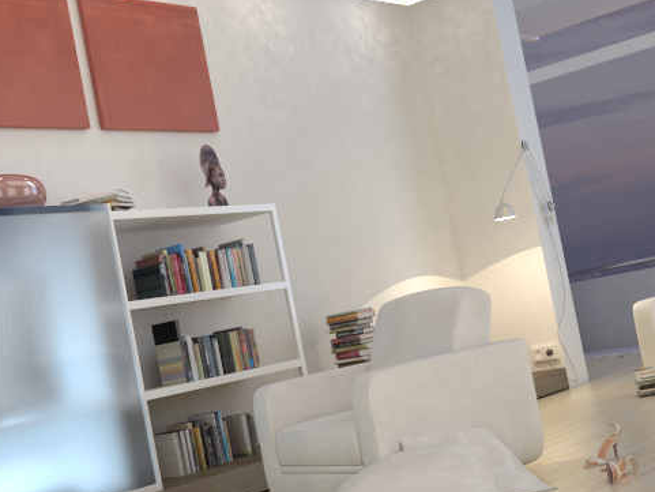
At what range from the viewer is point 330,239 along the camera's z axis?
8.34 m

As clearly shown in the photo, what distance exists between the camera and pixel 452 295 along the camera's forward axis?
530 cm

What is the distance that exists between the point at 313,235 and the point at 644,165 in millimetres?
8820

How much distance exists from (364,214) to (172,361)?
2.71m

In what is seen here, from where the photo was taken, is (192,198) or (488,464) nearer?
(488,464)

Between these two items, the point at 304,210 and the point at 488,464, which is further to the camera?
the point at 304,210

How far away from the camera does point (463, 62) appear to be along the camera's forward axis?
957cm

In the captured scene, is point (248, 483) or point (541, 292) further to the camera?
point (541, 292)

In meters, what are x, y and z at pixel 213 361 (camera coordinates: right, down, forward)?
(-0.62, 0.63, 6.53)

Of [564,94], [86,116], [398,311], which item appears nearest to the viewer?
[398,311]

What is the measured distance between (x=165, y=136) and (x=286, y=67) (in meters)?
1.45

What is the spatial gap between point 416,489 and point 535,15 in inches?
351

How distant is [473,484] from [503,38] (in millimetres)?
5524

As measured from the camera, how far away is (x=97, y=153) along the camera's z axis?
22.0 ft

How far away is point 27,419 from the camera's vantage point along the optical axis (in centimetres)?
508

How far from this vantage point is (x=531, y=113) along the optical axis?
9579mm

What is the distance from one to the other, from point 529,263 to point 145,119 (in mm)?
3583

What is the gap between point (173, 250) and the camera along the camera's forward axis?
21.4 ft

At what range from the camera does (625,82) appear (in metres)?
16.0

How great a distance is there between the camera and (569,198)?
15835mm

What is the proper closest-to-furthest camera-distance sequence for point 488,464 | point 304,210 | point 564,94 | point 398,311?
point 488,464 → point 398,311 → point 304,210 → point 564,94

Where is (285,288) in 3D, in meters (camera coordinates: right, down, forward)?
(-0.25, 0.25, 7.07)

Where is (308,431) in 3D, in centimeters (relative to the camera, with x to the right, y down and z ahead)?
(-8, 78, 510)
